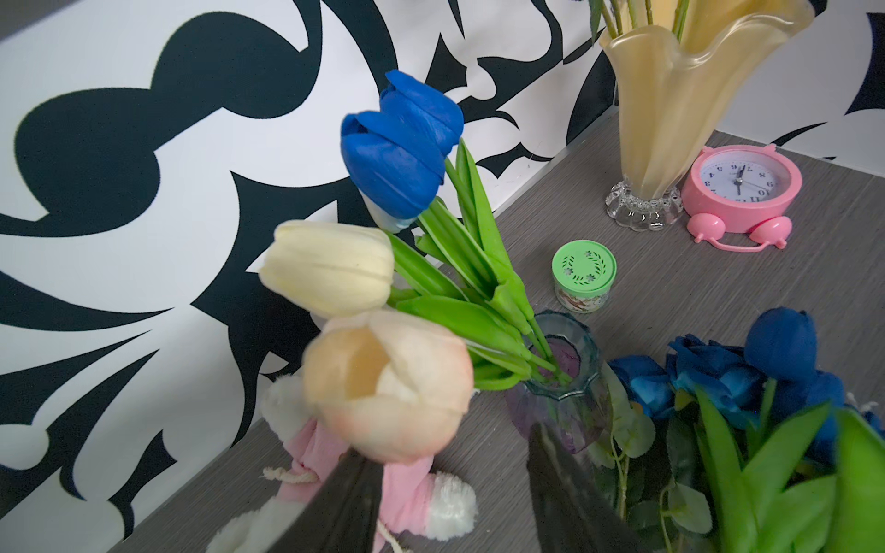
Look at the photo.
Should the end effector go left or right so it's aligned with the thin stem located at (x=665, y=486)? Right!
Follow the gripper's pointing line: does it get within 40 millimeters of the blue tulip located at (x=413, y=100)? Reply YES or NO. NO
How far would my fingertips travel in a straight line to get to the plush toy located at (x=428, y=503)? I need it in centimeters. It measures 22 centimeters.
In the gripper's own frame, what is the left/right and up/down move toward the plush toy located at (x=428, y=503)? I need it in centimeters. You'd move 2 centimeters to the left and 21 centimeters down.
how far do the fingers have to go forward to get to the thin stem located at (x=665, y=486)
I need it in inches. 3 inches.
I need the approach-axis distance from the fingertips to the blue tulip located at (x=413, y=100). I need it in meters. 0.09 meters in the pointing direction.
